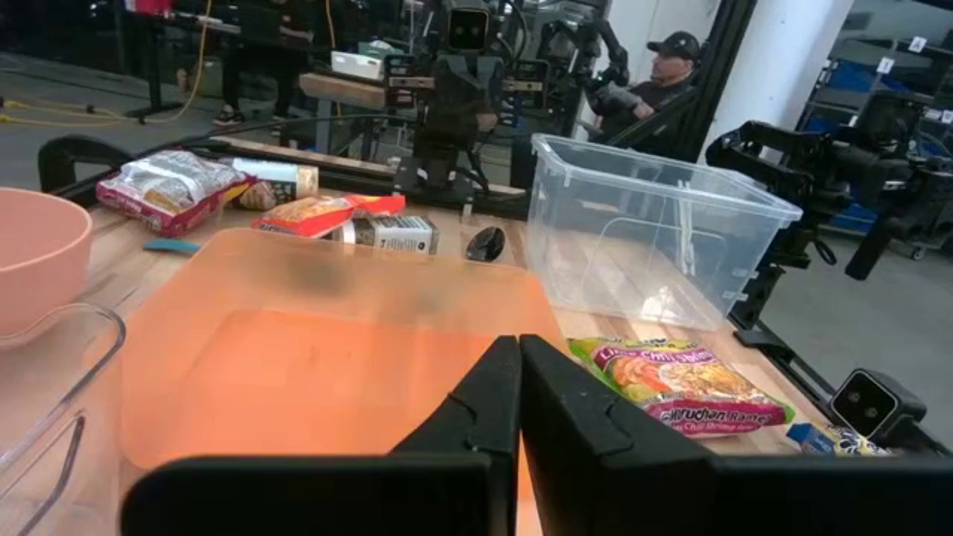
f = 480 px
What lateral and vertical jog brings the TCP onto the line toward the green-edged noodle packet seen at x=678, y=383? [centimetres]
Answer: 13.2 right, 13.8 down
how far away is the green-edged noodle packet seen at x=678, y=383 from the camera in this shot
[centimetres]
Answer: 34.6
